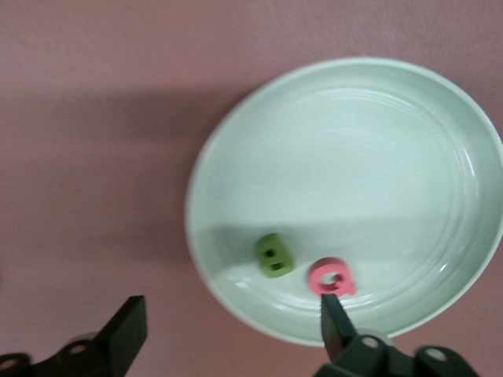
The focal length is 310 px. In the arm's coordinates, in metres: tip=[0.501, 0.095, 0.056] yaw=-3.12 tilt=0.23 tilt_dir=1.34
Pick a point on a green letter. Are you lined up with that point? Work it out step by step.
Green letter: at (274, 254)
Going straight down, the gripper lands at: (242, 245)
Offset right in the picture ≈ 0.023 m
Offset up in the picture ≈ -0.005 m
Picture right, in the arm's axes = (cos(yaw), sin(yaw)) = (cos(-3.12), sin(-3.12)) = (-1.000, -0.022)
Picture up, in the arm's axes = (-sin(yaw), cos(yaw)) = (0.022, -1.000)
Move = offset right · picture right + offset up · picture up = 0.023 · (-1.000, -0.022) + (-0.005) · (0.022, -1.000) = (-0.023, 0.004) m
New position = tip + move = (0.501, 0.095) + (-0.023, 0.004) = (0.478, 0.099) m
Length of the move = √((-0.023)² + 0.004²) = 0.023 m
Lined up (within 0.02 m)? 0.023 ≥ 0.02, so no
